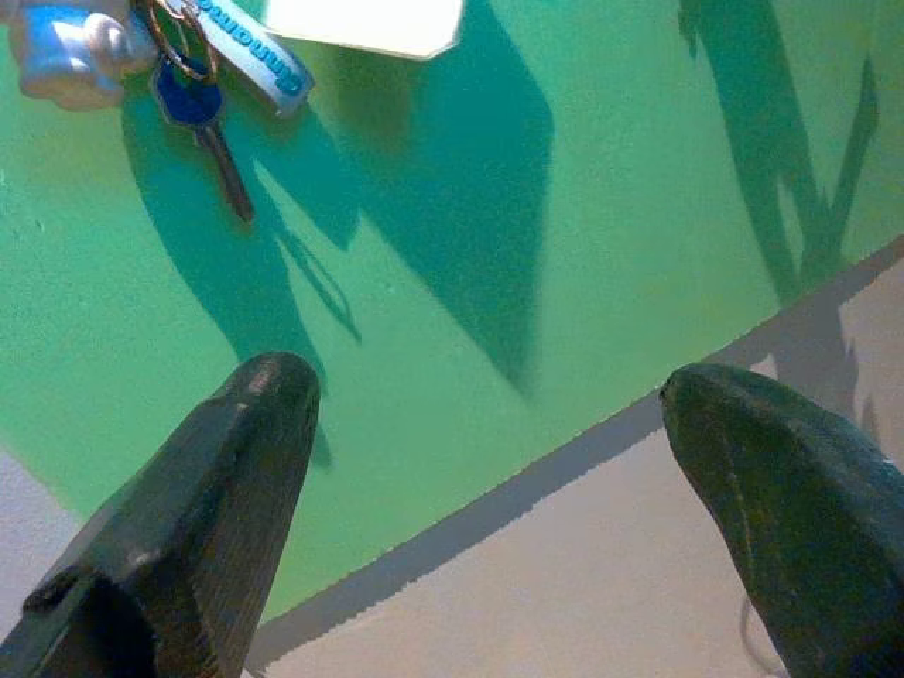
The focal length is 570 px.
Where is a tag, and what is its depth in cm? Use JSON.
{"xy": [236, 36], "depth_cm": 15.3}
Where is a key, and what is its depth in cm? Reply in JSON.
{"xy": [189, 102], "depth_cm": 15.5}
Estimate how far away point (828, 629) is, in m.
0.066
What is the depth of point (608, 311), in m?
0.281
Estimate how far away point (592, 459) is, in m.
0.350
